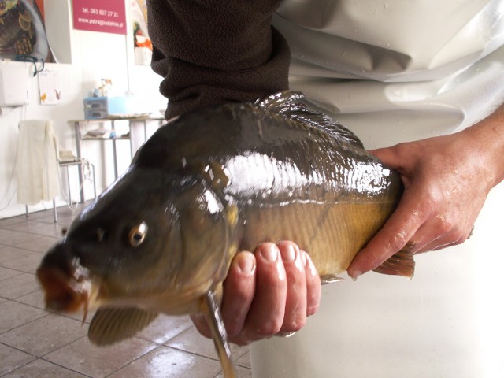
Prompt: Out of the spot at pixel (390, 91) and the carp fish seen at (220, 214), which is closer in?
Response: The carp fish seen at (220, 214).

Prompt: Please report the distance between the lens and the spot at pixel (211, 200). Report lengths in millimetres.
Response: 705 millimetres.

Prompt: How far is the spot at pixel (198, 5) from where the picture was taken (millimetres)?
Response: 851 millimetres.

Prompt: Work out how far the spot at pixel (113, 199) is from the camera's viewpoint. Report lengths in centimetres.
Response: 67.4 centimetres.

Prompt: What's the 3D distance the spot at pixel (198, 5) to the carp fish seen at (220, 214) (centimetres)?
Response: 26.5 centimetres.

